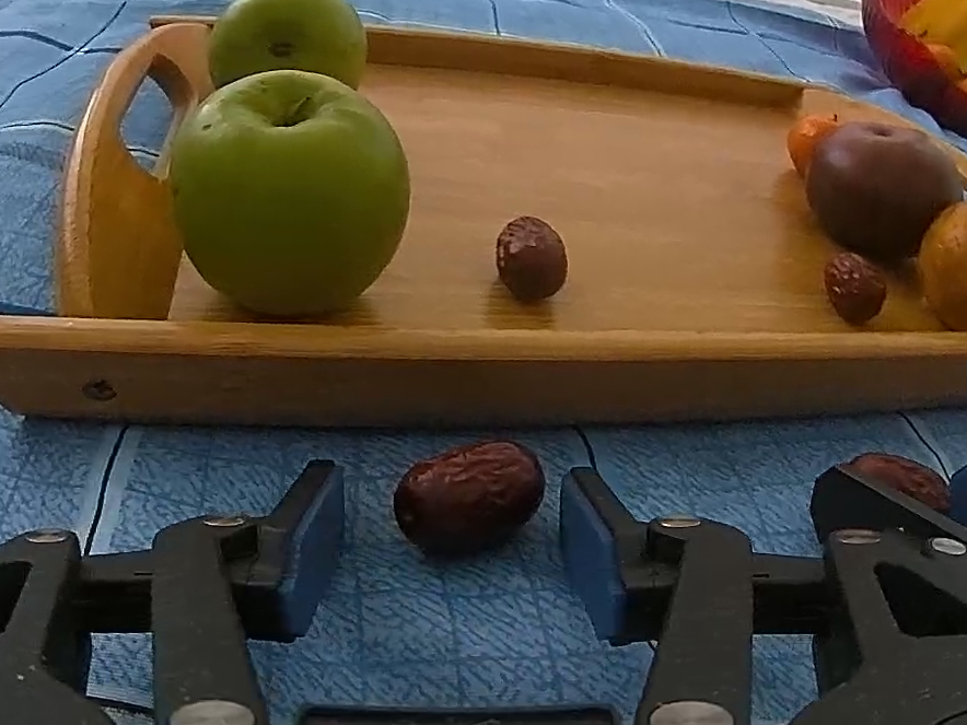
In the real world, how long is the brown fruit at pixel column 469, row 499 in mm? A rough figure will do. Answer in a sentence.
The longest visible dimension of the brown fruit at pixel column 469, row 499 is 29 mm.
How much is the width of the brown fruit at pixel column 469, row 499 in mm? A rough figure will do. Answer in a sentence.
The brown fruit at pixel column 469, row 499 is roughly 21 mm across.
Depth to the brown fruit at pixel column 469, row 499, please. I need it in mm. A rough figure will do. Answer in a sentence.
Looking through the camera, the brown fruit at pixel column 469, row 499 is about 149 mm away.
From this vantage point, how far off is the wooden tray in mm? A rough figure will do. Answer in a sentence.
The range from the camera to the wooden tray is 243 mm.
